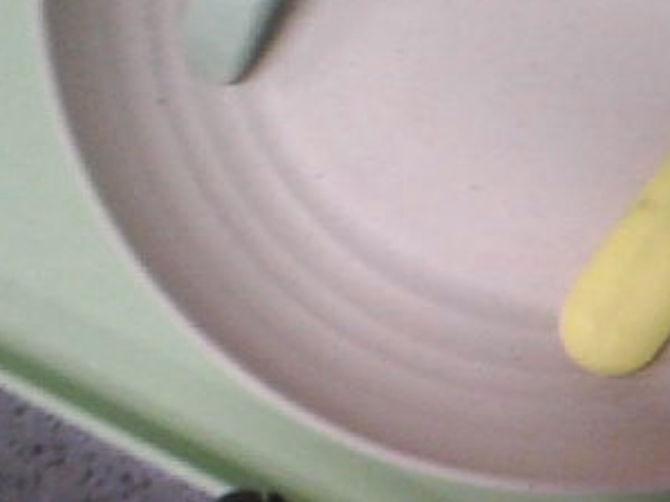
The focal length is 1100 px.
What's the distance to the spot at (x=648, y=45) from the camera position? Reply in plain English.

It's roughly 234 mm from the lens.

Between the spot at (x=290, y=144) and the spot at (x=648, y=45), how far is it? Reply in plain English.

Roughly 82 mm in a straight line.

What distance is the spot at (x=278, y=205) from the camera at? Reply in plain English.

Estimated at 245 mm.

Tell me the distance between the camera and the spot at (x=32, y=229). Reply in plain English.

That's 262 mm.

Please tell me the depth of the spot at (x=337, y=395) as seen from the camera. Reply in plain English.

221 mm, roughly.

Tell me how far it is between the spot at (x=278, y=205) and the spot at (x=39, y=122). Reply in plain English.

Approximately 61 mm.

